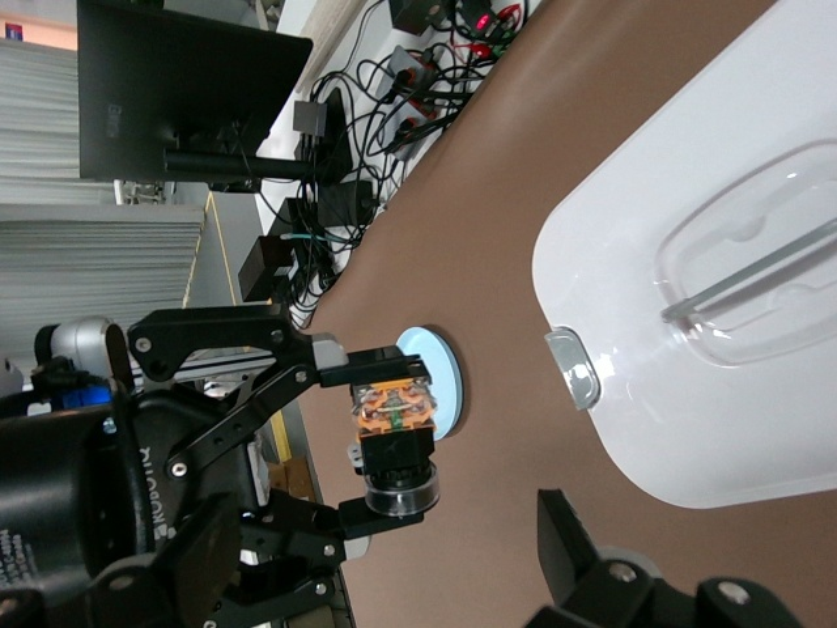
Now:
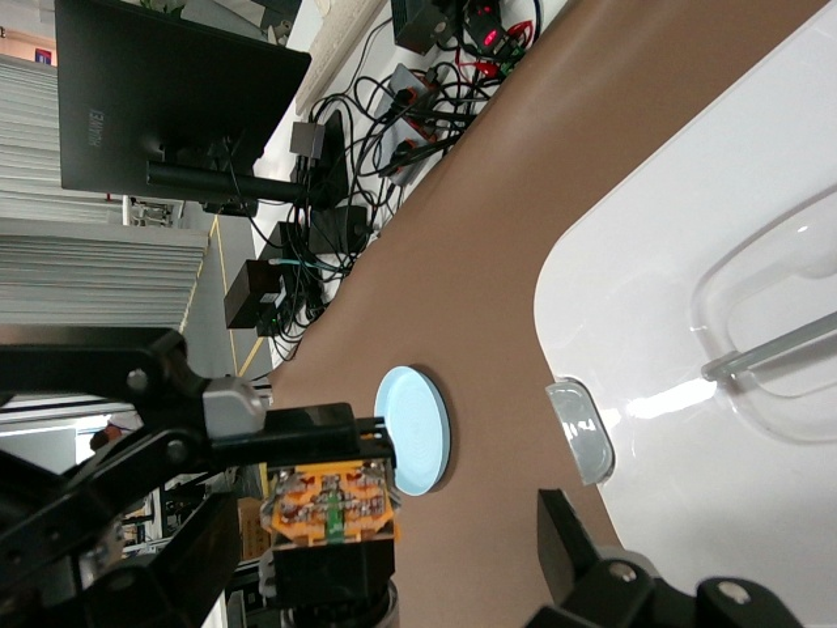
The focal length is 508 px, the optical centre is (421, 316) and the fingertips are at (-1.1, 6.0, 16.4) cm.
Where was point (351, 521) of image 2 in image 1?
[407, 417]
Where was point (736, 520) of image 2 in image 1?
[690, 424]
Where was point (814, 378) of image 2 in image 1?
[741, 315]
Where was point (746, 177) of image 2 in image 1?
[694, 162]
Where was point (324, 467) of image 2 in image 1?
[388, 384]
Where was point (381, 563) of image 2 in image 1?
[425, 443]
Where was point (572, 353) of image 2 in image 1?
[564, 307]
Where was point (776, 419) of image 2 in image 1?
[716, 347]
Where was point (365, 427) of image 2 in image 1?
[409, 360]
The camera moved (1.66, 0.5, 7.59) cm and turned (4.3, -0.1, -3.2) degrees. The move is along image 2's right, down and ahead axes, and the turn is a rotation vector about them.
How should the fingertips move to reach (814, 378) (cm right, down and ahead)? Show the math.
In image 1: (741, 315)
Lens distortion: small
Without the rotation = (741, 315) rotated by (-4.3, 0.1, 3.2) degrees = (742, 371)
Parallax in x = 742 - 814 = -72 px
Pixels from centre = 742 - 421 = 321 px
Depth = (focal length * move right - pixels from centre * move ahead) / parallax = (508 * 1.66 - 321 * 7.59) / (-72) = (843.28 - 2436.39) / (-72) = -1593.11 / (-72) = 22.1 cm
Right of the camera ≈ 17.3 cm
Down from the camera ≈ 2.8 cm
From the fingertips = (right, down, depth) - fingertips = (17.3, 2.8, 22.1) - (-1.1, 6.0, 16.4) = (18.4, -3.2, 5.7) cm
If I closed now, would that point be between the fingertips? no
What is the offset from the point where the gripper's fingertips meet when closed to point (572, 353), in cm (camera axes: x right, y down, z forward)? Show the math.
In image 1: (564, 307)
Lens distortion: small
Without the rotation = (564, 307) rotated by (-4.3, 0.1, 3.2) degrees = (564, 353)
Parallax in x = 564 - 572 = -8 px, too small to triangulate
Estimated depth ≈ 32.0 cm
Right of the camera = (x - centre x) * depth / focal length = (572 - 421) * 32.0 / 508 = 9.5 cm
Down from the camera = (y - centre y) * depth / focal length = (353 - 316) * 32.0 / 508 = 2.3 cm
From the fingertips = (right, down, depth) - fingertips = (9.5, 2.3, 32.0) - (-1.1, 6.0, 16.4) = (10.6, -3.7, 15.6) cm
If I closed now, would that point be between the fingertips? no
